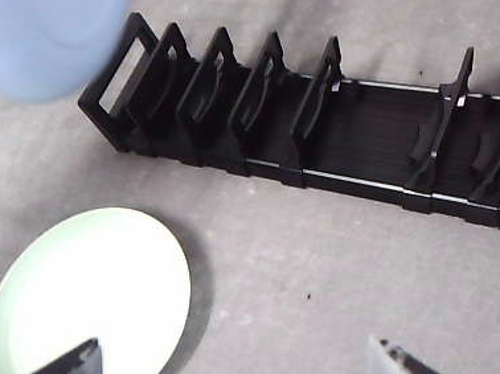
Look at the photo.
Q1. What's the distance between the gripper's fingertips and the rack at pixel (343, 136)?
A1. It measures 16.9 inches.

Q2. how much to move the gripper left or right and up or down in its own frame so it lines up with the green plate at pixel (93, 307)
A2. Move 5.5 inches left and 7.3 inches down.

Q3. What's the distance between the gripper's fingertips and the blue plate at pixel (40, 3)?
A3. It measures 12.5 inches.

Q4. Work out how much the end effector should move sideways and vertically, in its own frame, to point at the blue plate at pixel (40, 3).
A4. Shift 5.0 inches left and 2.9 inches up.

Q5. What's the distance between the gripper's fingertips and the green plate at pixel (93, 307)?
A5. It measures 17.3 inches.

